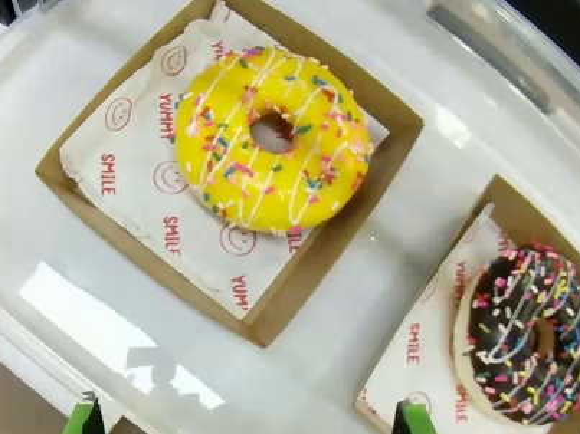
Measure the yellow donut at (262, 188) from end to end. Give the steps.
Actual size ≈ 9.0 cm
Opposite edges: (215, 65), (329, 217)
Size in the image = √((329 − 215)² + (217 − 65)²) = 190 px
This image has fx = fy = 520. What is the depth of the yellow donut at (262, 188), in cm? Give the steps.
Distance from the camera = focal length × actual size / size in the image = 520 × 9.0 / 190 = 24.6 cm
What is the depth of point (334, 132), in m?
0.23
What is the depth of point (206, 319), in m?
0.25
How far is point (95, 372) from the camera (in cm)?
23.3
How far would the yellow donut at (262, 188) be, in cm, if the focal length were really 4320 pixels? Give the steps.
Distance from the camera = focal length × actual size / size in the image = 4320 × 9.0 / 190 = 204.6 cm
